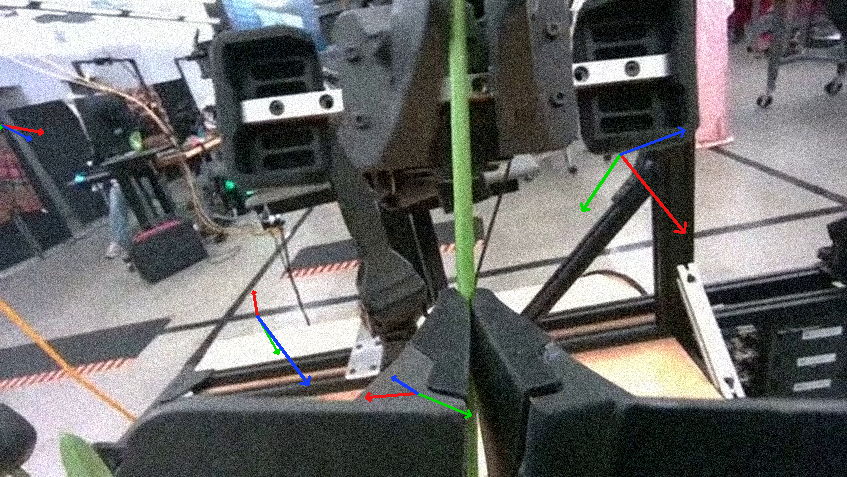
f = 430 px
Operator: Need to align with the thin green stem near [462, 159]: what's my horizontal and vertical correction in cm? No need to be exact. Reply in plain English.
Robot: Move 0 cm left and 4 cm up to align with the thin green stem near [462, 159].
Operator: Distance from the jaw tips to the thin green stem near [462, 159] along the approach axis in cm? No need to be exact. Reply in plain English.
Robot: About 2 cm along the axis.
